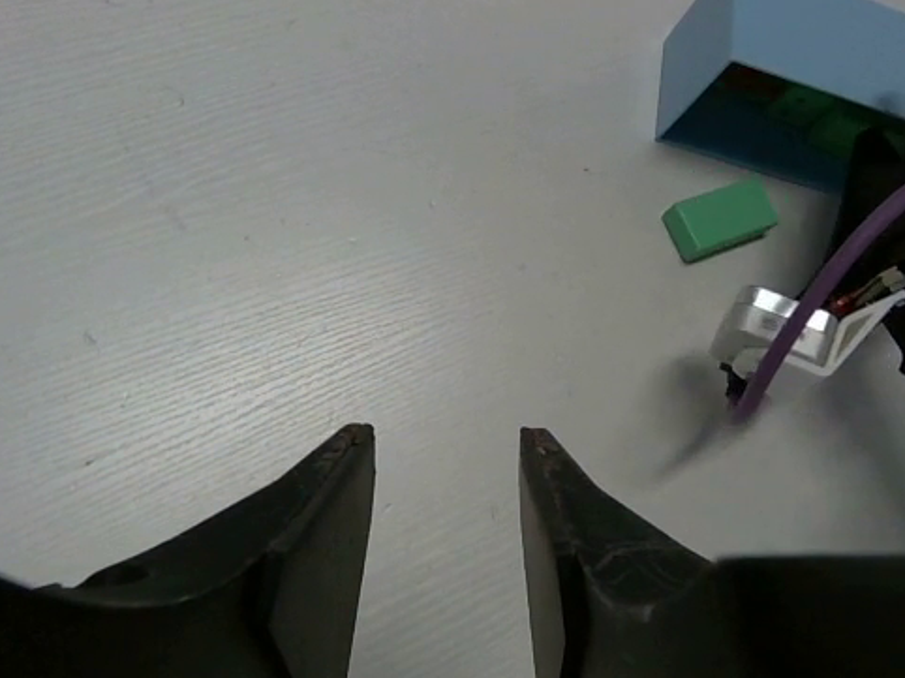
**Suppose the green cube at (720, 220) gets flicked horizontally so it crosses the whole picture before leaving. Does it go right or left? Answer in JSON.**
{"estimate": "left"}

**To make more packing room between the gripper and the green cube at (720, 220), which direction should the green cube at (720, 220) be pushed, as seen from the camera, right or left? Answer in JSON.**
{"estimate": "right"}

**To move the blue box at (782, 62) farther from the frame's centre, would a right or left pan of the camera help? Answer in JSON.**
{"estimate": "left"}

